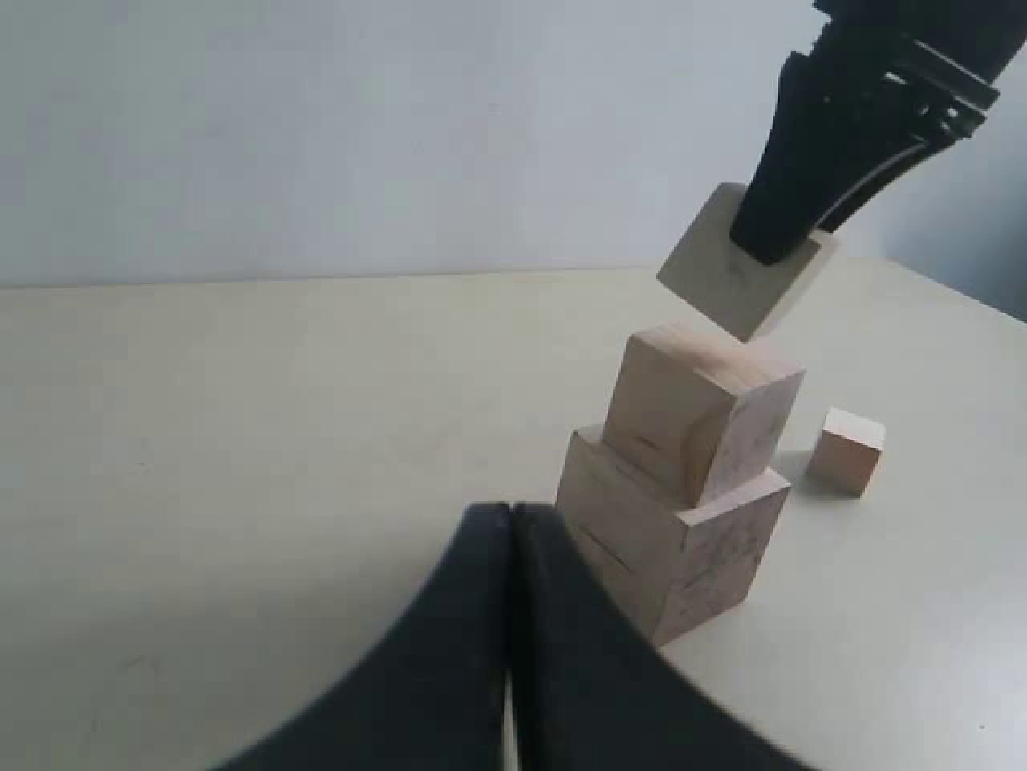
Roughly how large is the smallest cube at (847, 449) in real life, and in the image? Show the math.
Actual size ≈ 5.0 cm
Endpoints: (835, 485), (859, 417)
Apparent size = √((859 - 835)² + (485 - 417)²) = 72 px
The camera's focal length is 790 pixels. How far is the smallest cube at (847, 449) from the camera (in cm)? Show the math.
Depth = focal length · actual size / apparent size = 790 · 5.0 / 72 = 54.9 cm
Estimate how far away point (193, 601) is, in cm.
36.9
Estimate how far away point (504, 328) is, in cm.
69.4
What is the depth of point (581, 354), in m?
0.67
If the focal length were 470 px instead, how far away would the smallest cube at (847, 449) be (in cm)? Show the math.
Depth = focal length · actual size / apparent size = 470 · 5.0 / 72 = 32.6 cm
